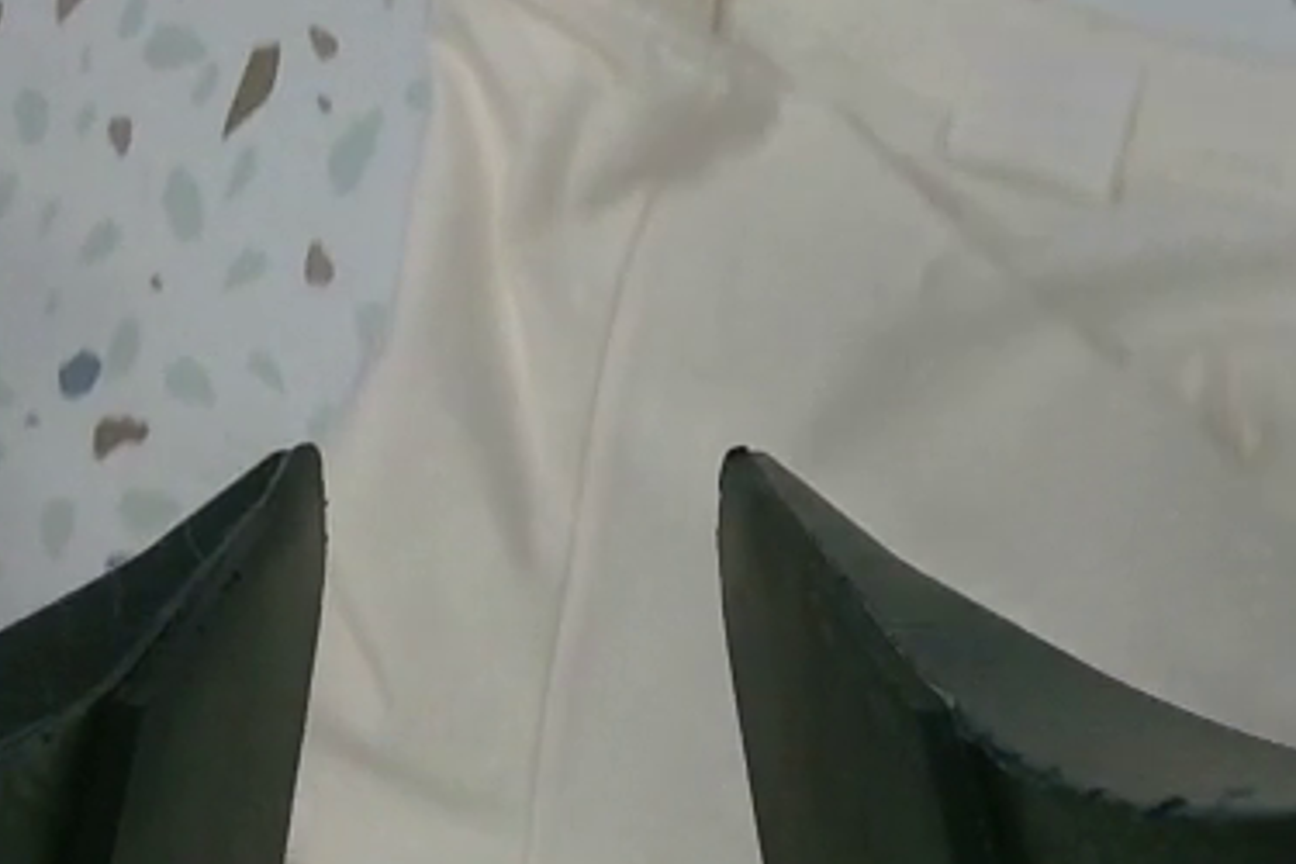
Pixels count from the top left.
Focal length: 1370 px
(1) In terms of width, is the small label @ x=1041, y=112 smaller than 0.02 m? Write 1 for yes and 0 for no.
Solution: 0
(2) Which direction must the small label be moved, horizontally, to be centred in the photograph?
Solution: left
